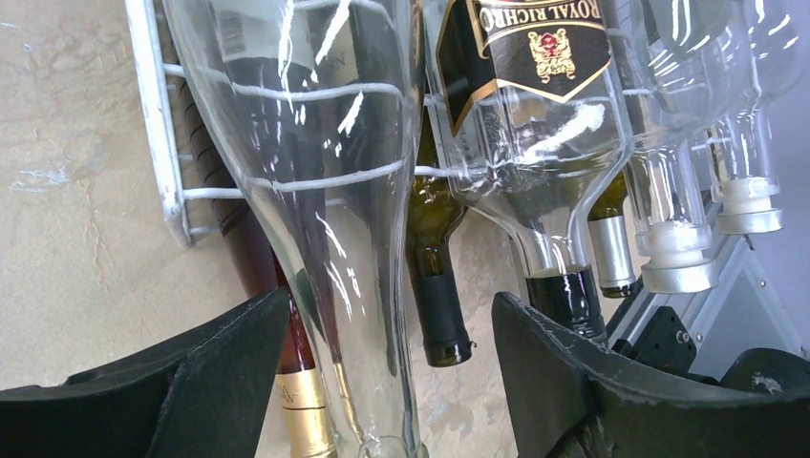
Please say if the wine bottle seen at 299,384 is on the left or right of the tool.
left
